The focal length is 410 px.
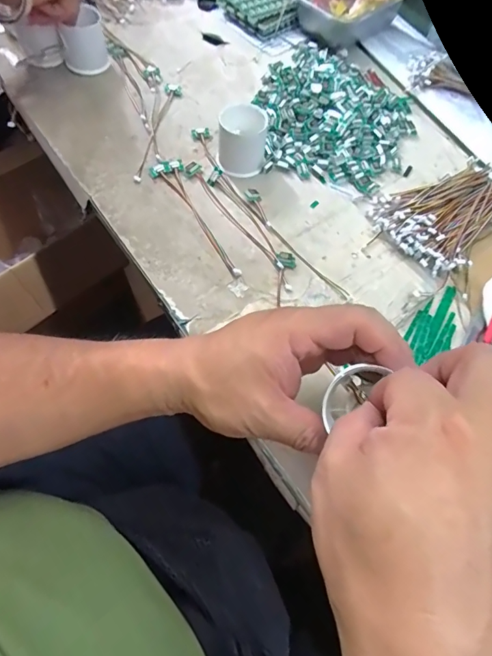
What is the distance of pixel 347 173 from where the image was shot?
454 mm

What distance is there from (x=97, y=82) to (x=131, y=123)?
0.10 meters

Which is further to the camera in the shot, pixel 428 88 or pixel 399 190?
pixel 428 88

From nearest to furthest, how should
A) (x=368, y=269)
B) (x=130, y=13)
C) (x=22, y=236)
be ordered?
(x=368, y=269) < (x=130, y=13) < (x=22, y=236)

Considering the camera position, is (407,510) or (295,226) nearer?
(407,510)

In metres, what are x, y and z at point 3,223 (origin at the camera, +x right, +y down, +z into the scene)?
(-0.592, -0.254, 1.009)

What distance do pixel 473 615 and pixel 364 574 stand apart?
0.115ft

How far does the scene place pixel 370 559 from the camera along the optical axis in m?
0.14

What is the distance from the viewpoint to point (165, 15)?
1.916 ft

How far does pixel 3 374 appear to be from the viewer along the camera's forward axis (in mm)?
265

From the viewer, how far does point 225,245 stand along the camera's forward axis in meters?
0.41

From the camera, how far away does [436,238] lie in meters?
0.41

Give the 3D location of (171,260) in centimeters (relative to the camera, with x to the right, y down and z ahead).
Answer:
(-7.2, -6.5, 39.8)

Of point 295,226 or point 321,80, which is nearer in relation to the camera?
point 295,226

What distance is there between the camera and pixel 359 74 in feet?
1.72

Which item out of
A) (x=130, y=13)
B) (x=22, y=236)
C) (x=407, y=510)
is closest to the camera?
(x=407, y=510)

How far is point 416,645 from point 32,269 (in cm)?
86.1

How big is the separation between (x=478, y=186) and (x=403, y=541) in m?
0.43

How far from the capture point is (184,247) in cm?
40.7

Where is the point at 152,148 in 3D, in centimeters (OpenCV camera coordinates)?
(-10.5, -20.1, 46.1)

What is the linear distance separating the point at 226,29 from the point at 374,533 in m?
0.65

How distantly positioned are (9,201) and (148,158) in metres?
0.69

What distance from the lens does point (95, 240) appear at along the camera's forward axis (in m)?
0.89
